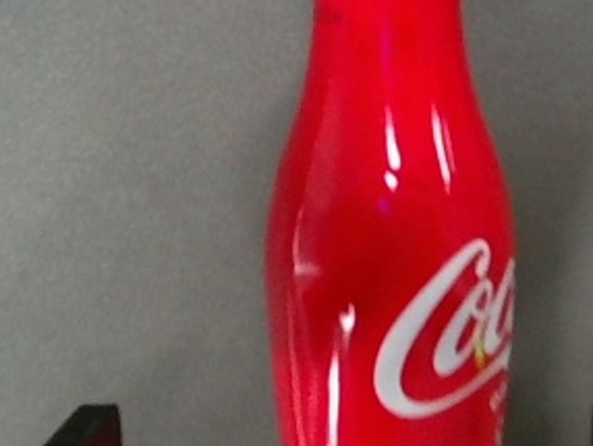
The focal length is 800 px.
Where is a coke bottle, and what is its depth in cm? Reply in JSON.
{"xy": [392, 293], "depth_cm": 13.6}
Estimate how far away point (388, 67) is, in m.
0.133
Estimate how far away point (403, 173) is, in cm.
13.5
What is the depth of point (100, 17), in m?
0.174
